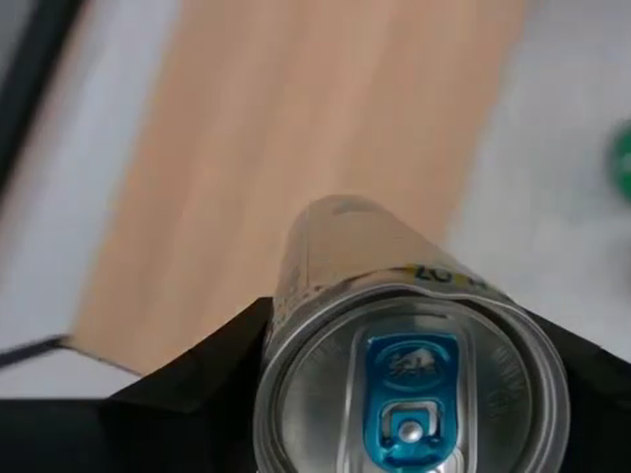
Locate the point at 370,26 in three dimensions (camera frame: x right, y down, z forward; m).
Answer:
(0.033, -0.124, 0.252)

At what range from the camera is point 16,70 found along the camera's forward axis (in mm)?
299

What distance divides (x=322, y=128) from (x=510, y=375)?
0.668 ft

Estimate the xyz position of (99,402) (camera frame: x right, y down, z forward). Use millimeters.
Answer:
(-19, 15, 38)

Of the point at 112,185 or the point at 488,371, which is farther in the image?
the point at 112,185

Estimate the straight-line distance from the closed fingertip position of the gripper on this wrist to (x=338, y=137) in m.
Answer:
0.16

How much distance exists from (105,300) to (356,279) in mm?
235

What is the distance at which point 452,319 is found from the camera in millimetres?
69

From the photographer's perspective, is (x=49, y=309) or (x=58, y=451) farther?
(x=49, y=309)

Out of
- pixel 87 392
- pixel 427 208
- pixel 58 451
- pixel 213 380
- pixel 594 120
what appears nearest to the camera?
pixel 58 451

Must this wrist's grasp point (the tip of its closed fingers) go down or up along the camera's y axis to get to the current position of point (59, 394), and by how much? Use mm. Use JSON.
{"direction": "down", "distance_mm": 94}

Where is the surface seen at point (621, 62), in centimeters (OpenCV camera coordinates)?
(20.6, -11.8, 27.7)

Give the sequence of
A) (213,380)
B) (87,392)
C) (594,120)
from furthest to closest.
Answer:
1. (87,392)
2. (594,120)
3. (213,380)

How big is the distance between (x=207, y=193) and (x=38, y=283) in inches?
6.12

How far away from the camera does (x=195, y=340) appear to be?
257 mm

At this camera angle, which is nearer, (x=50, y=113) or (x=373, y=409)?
(x=373, y=409)

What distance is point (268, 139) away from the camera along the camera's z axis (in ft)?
0.84

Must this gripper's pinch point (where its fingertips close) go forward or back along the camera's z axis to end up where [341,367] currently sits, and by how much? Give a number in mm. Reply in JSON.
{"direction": "back", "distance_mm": 38}

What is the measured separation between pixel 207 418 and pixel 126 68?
0.31 m

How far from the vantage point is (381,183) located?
24.9 cm

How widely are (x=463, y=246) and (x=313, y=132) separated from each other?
0.13 meters

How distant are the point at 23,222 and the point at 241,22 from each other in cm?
21.2

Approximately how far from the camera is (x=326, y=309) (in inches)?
2.76

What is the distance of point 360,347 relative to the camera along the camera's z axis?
0.07 metres

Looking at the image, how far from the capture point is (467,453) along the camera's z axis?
0.07 metres

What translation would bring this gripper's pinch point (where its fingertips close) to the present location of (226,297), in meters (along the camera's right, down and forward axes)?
(-0.067, 0.016, 0.147)

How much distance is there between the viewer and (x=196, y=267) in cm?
25.7
